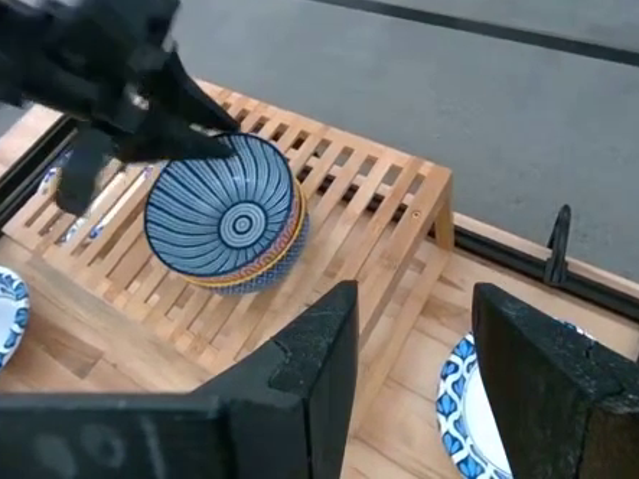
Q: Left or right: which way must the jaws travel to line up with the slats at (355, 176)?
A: left
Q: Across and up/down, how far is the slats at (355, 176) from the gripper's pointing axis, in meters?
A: 0.029 m to the left / 0.066 m down
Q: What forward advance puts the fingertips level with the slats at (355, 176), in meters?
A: 0.356 m
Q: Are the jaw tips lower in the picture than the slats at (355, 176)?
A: yes
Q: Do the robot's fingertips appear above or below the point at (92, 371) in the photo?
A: above
